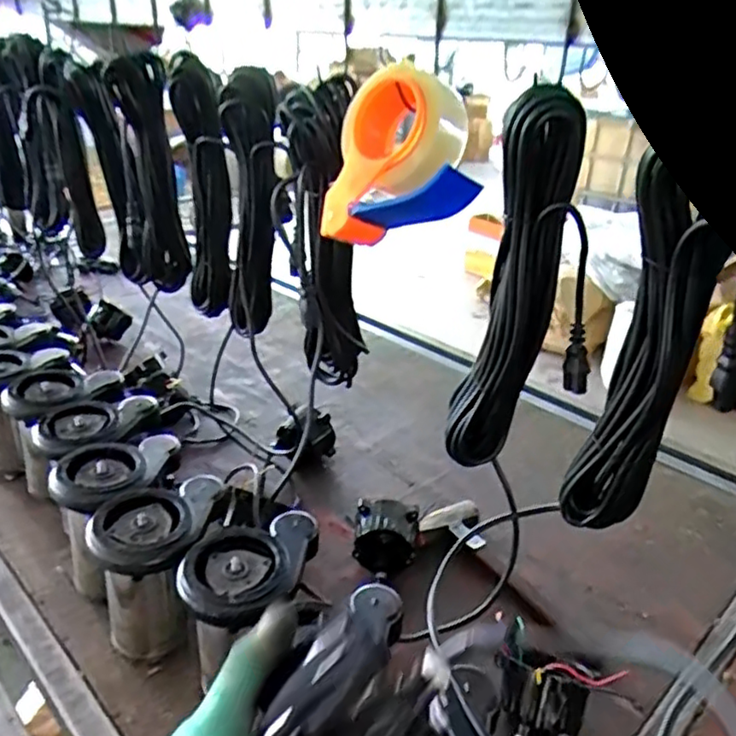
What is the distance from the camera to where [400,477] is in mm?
1132

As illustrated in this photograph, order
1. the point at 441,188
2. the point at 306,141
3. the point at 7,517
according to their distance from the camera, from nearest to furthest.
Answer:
the point at 441,188, the point at 306,141, the point at 7,517

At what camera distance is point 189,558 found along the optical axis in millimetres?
709

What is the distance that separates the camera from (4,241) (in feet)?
6.950

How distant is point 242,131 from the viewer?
773mm

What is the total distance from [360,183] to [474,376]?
0.213 metres

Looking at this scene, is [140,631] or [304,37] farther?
[304,37]

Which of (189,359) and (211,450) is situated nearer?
(211,450)

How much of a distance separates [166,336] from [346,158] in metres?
1.024

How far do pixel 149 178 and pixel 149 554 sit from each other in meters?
0.610

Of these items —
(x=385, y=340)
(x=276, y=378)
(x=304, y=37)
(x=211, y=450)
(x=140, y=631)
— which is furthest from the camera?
(x=385, y=340)

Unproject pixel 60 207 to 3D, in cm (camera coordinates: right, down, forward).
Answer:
(-59.6, -31.0, 127.5)

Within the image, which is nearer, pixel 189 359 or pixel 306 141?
pixel 306 141

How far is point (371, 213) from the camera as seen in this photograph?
2.011ft

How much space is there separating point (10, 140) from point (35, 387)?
60.8 centimetres

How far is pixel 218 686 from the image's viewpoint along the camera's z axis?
1.038ft

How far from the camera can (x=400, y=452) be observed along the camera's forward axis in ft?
3.942

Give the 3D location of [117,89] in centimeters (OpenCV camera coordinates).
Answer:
(-39.0, -43.4, 102.5)

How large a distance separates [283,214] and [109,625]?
56.5 cm

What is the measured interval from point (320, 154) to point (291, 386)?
822 mm

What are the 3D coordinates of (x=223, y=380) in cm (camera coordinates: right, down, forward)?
(-31.7, 2.7, 144.1)

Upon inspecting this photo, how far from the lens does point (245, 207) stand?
84.8 centimetres

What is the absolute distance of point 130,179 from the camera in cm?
101.6
